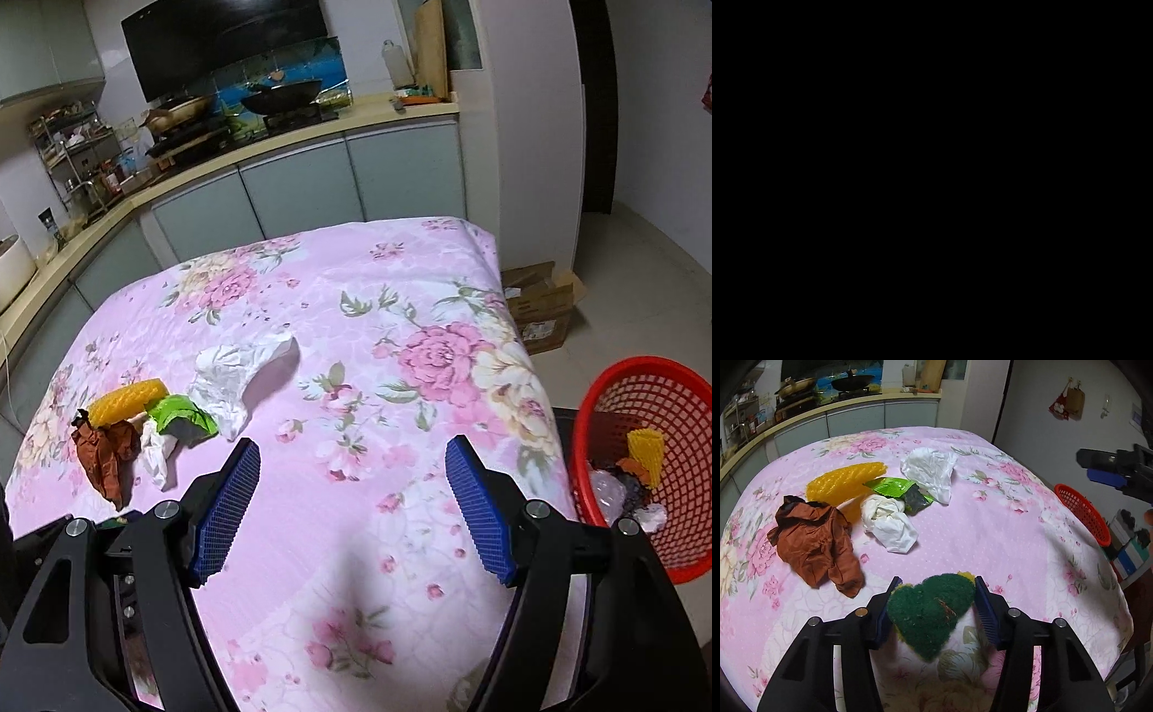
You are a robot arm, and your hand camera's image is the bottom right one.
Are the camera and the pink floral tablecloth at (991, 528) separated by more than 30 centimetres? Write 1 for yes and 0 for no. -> 0
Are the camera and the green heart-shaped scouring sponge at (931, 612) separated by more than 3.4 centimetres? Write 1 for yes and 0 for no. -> 1
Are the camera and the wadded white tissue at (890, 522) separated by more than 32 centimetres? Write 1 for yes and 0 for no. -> 0
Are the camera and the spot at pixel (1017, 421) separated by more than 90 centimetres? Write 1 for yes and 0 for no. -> 1
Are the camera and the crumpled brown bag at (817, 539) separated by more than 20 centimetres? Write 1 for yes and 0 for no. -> 0
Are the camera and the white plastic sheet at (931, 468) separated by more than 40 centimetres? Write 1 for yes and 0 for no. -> 0
